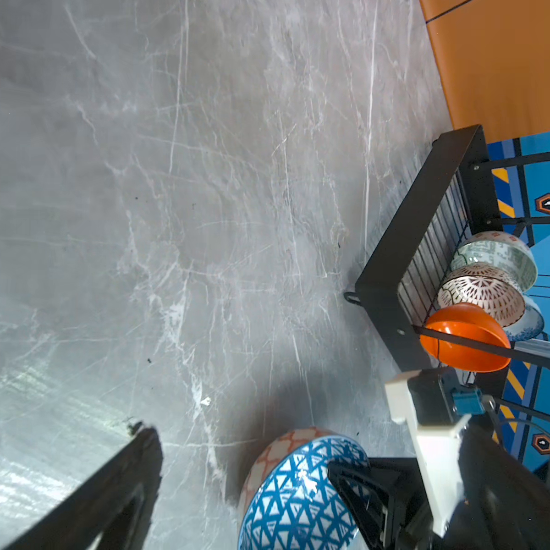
Input: Should the TCP slide left or right to align with the blue bowl at pixel (298,514)?
Output: left
Input: Measure how far the blue bowl at pixel (298,514) sits above or below the gripper's centerline in the wrist view.
Output: down 18.9 cm
Input: Along the gripper's forward direction, how far do the fingertips have left to the blue bowl at pixel (298,514)?
Output: 7.8 cm
